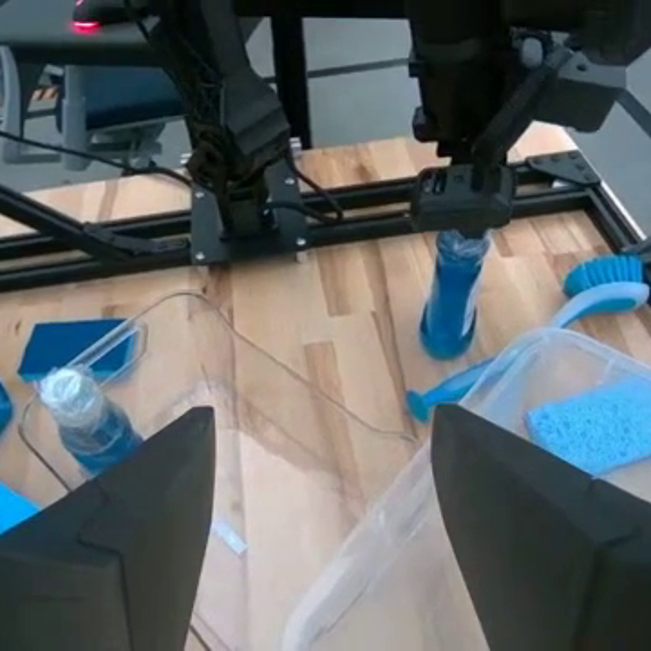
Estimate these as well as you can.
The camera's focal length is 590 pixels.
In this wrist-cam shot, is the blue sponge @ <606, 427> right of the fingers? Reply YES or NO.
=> YES
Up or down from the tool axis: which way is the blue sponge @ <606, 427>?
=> down
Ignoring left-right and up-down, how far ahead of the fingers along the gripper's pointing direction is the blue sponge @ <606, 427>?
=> 30.2 cm
